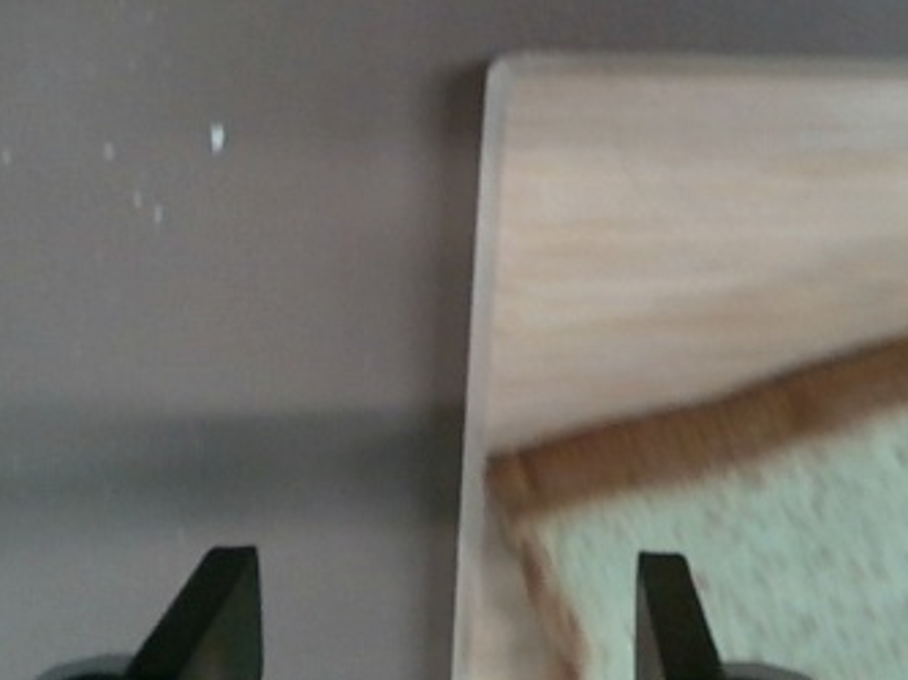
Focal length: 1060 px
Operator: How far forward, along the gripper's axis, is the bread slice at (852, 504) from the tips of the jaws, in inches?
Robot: 1.7
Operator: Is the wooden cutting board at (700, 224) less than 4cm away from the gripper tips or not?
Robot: No.
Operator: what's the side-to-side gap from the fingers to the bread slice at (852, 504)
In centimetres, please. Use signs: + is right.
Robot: 7.6
